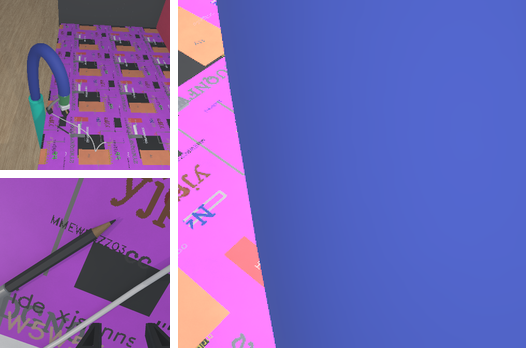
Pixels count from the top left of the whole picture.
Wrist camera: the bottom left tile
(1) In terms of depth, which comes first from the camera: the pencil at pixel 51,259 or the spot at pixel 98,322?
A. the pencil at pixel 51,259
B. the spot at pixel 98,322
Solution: A. the pencil at pixel 51,259
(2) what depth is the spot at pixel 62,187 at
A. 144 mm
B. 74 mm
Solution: A. 144 mm
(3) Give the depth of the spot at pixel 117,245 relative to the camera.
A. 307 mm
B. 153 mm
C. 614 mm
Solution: B. 153 mm
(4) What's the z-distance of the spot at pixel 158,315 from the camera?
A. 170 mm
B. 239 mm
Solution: A. 170 mm
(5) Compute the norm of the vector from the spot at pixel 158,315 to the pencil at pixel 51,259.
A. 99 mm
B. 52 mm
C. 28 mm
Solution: A. 99 mm
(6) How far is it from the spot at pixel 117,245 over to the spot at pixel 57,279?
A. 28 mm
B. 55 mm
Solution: B. 55 mm
